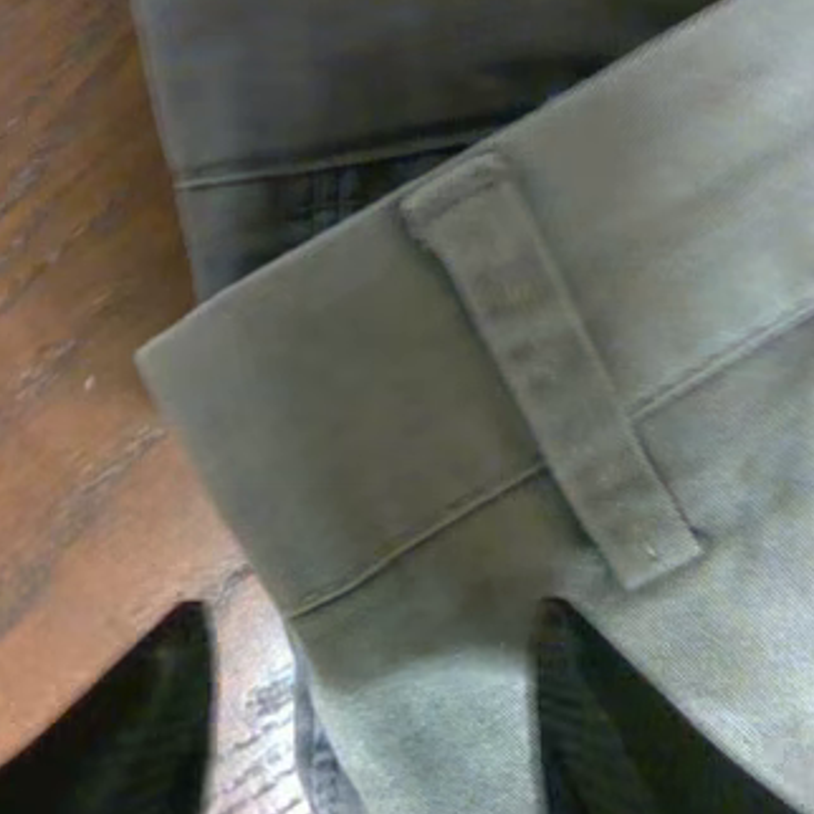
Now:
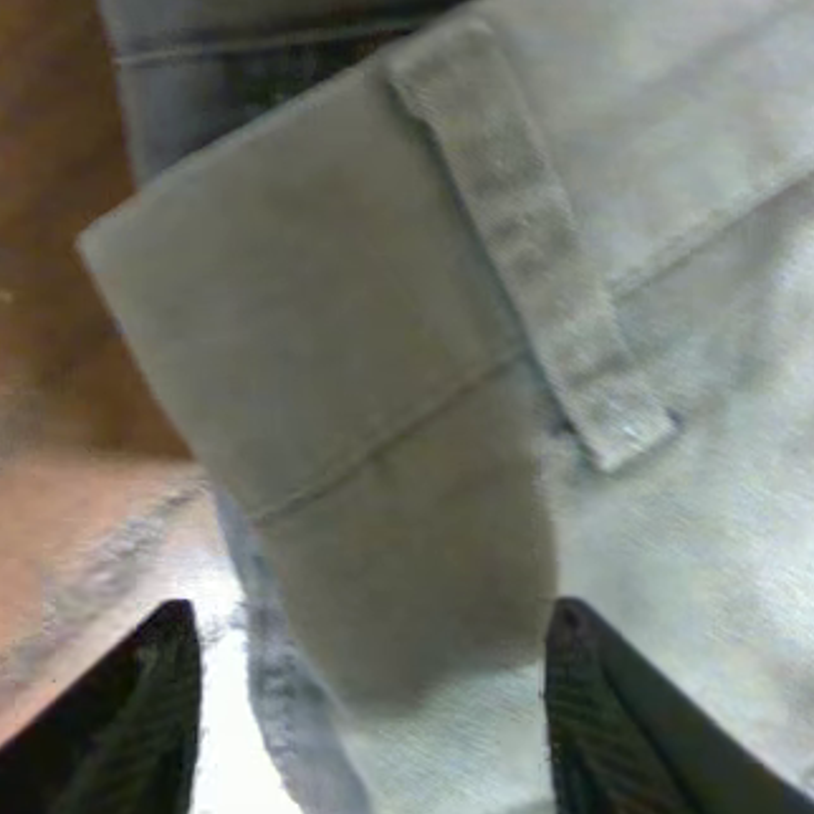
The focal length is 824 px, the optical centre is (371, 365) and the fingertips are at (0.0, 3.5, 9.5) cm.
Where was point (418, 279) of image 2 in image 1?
[435, 400]
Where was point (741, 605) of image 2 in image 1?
[781, 729]
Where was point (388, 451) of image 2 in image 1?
[407, 559]
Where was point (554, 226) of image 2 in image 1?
[569, 350]
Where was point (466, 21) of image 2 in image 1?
[478, 157]
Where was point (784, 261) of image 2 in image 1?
out of view
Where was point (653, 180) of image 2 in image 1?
[681, 300]
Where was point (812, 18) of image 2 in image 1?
out of view
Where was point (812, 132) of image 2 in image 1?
out of view
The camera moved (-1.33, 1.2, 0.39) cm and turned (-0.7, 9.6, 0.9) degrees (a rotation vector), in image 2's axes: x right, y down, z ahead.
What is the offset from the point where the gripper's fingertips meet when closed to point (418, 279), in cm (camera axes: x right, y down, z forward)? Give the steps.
Same point in image 1: (435, 400)
Lens distortion: small
Corrected for the turn = (435, 400) rotated by (0.7, -9.6, -0.9) degrees = (297, 390)
Disparity in x = 297 − 418 = -121 px
Pixels from centre = 297 − 371 = -74 px
Depth = (focal length × move right − pixels from centre × move ahead) ÷ disparity = (824 × (-1.33) − (-74) × 0.39) ÷ (-121) = (-1095.92 − (-28.86)) ÷ (-121) = -1067.06 ÷ (-121) = 8.8 cm
Right of the camera = (x − centre x) × depth ÷ focal length = (418 − 371) × 8.8 ÷ 824 = 0.5 cm
Down from the camera = (y − centre y) × depth ÷ focal length = (279 − 365) × 8.8 ÷ 824 = -0.9 cm
Offset = (right, down, depth) − fingertips = (0.5, -0.9, 8.8) − (0.0, 3.5, 9.5) = (0.5, -4.4, -0.7) cm
Would closing now pinch that exact spot? no
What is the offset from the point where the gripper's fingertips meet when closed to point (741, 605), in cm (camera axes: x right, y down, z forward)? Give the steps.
Same point in image 1: (781, 729)
Lens distortion: small
Corrected for the turn = (781, 729) rotated by (0.7, -9.6, -0.9) degrees = (624, 689)
Disparity in x = 624 − 741 = -117 px
Pixels from centre = 624 − 371 = 253 px
Depth = (focal length × move right − pixels from centre × move ahead) ÷ disparity = (824 × (-1.33) − 253 × 0.39) ÷ (-117) = (-1095.92 − 98.67) ÷ (-117) = -1194.59 ÷ (-117) = 10.2 cm
Right of the camera = (x − centre x) × depth ÷ focal length = (741 − 371) × 10.2 ÷ 824 = 4.6 cm
Down from the camera = (y − centre y) × depth ÷ focal length = (605 − 365) × 10.2 ÷ 824 = 3.0 cm
Offset = (right, down, depth) − fingertips = (4.6, 3.0, 10.2) − (0.0, 3.5, 9.5) = (4.6, -0.5, 0.7) cm
Would closing now pinch that exact spot? maybe
